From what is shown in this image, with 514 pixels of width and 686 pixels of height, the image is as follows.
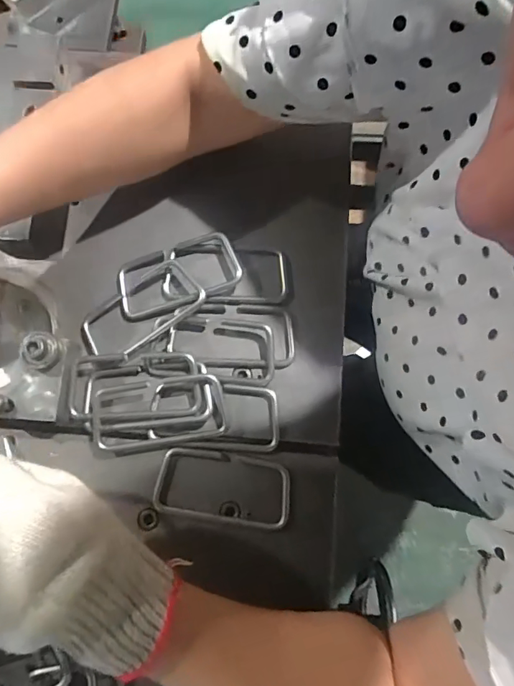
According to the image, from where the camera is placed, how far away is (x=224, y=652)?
0.898 feet

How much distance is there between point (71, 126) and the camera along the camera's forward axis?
0.328 metres

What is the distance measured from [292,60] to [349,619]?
0.385 m

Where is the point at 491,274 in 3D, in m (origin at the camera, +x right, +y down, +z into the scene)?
(0.139, -0.041, 0.278)

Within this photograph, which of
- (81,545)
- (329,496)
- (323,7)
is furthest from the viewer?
(329,496)

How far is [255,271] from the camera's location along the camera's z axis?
39.8 cm

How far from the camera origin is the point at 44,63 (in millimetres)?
420

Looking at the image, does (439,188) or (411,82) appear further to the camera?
(439,188)

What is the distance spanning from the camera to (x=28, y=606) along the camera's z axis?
234mm

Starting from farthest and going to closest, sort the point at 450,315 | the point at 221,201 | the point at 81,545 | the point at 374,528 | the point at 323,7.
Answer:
the point at 374,528 > the point at 221,201 > the point at 450,315 > the point at 323,7 > the point at 81,545

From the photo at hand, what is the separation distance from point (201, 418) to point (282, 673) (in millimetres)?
175

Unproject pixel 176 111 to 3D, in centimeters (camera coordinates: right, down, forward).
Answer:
(-6.1, -17.5, 35.2)

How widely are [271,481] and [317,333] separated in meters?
0.126

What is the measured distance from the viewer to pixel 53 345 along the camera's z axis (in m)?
0.358

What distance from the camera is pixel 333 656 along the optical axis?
0.302 meters

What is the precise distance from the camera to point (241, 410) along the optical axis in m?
0.382

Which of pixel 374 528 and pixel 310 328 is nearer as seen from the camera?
pixel 310 328

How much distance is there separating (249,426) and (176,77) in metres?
0.272

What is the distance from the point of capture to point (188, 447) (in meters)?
0.374

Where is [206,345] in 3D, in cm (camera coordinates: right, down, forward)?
(-4.3, 0.2, 39.4)

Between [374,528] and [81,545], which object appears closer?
[81,545]

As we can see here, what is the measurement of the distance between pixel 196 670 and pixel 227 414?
172mm

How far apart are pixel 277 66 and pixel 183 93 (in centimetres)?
8.0
